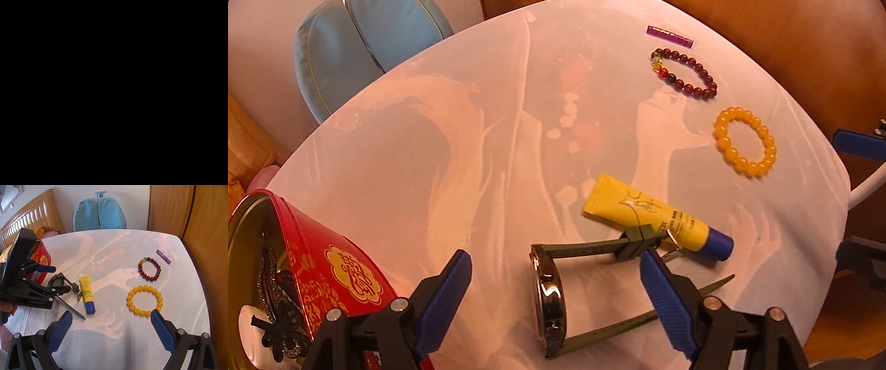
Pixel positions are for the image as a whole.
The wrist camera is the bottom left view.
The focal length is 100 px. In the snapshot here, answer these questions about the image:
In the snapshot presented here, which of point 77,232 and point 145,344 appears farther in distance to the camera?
point 77,232

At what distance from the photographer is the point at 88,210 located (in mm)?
644

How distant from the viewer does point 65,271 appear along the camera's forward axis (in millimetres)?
273

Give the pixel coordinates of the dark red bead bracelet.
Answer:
(149, 269)

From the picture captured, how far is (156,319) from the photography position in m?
0.094

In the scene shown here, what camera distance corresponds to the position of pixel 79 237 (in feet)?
1.246

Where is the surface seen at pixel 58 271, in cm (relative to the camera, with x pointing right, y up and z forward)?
(-17.1, 1.9, 27.4)

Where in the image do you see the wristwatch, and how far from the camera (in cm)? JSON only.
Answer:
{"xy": [57, 282], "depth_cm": 21.9}

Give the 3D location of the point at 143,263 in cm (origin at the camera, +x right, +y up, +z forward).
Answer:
(8.0, 4.0, 26.5)

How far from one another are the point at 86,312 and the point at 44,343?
0.146 m

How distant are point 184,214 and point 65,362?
1.983ft

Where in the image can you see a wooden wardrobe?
(209, 223)

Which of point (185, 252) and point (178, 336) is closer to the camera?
point (178, 336)

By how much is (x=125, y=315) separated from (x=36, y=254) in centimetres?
28.8

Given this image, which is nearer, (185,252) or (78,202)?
(185,252)

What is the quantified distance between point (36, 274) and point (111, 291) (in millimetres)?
223

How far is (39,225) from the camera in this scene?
3.066 feet

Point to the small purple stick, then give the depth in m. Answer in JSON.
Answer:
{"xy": [163, 256], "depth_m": 0.269}

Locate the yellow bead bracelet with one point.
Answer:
(144, 300)

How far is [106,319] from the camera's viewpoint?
18.5 cm

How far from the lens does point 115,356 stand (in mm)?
139

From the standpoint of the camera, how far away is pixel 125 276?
0.243m
